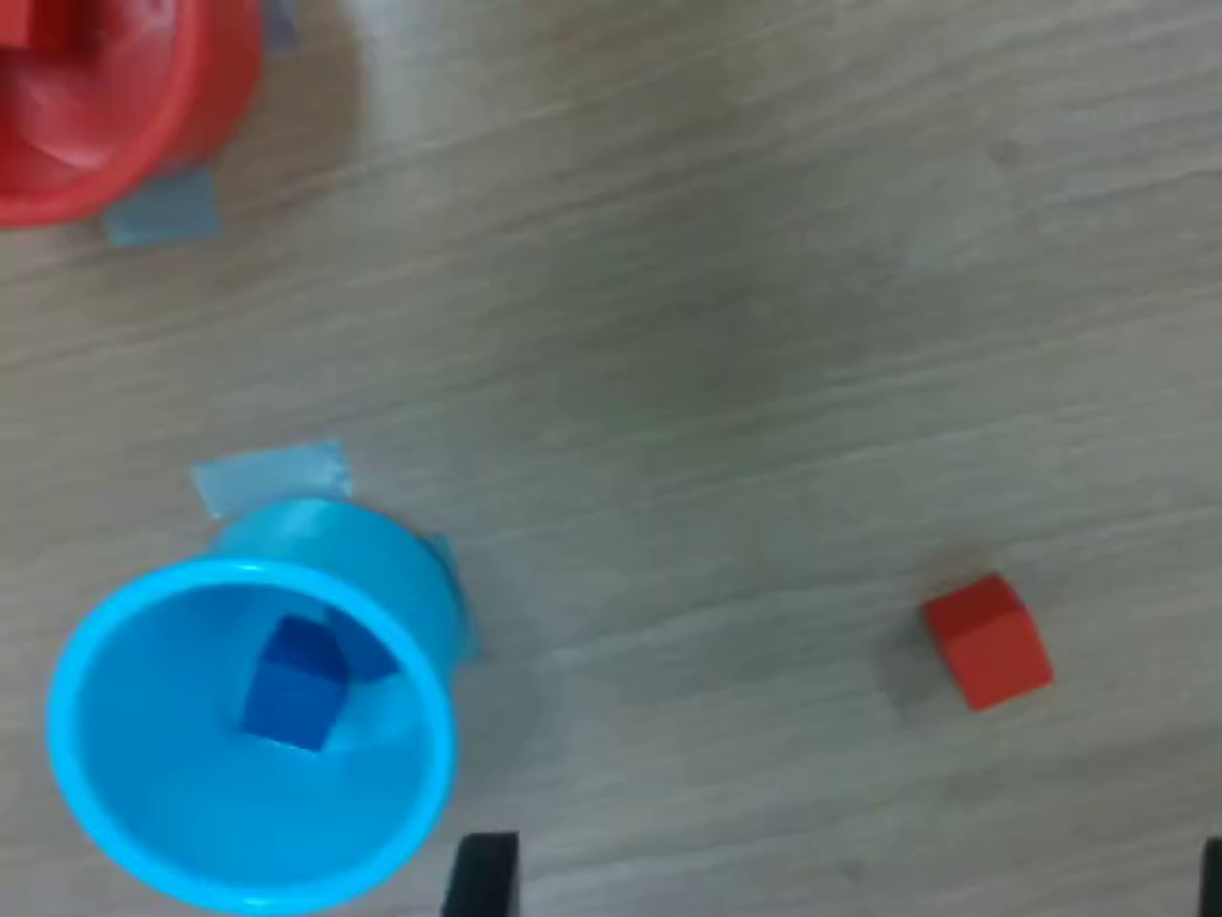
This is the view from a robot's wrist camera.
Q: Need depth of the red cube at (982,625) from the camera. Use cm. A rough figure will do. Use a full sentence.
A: The z-distance from the camera to the red cube at (982,625) is 33 centimeters.
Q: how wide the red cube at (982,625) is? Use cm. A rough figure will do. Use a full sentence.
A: The estimated width of the red cube at (982,625) is 3 centimeters.
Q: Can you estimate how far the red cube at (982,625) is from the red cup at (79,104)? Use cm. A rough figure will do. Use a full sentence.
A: The straight-line distance between the red cup at (79,104) and the red cube at (982,625) is 28 centimeters.
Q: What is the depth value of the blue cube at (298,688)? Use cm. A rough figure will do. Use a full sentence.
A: The camera sees the blue cube at (298,688) at a depth of 33 centimeters.
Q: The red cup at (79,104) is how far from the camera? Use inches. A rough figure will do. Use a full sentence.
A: The estimated depth of the red cup at (79,104) from the camera is 12 inches.
